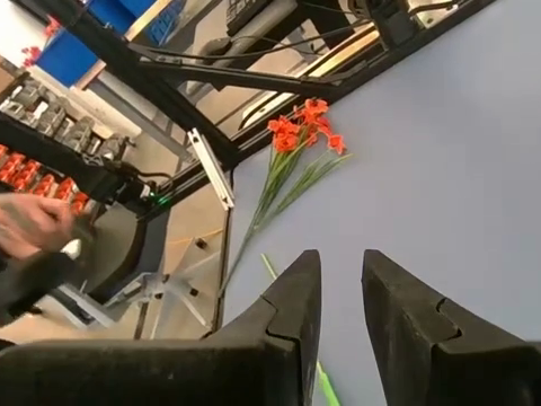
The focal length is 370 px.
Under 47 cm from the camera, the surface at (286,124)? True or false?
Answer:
false
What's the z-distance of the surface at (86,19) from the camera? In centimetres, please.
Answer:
Roughly 52.4 cm.
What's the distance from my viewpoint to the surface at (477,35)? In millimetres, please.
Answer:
The surface at (477,35) sits about 470 mm away.
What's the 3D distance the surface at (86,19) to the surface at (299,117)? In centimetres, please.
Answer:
Just about 32.7 cm.
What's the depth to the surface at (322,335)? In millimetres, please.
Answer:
About 370 mm from the camera.
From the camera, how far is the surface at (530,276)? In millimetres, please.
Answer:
271 mm, roughly.
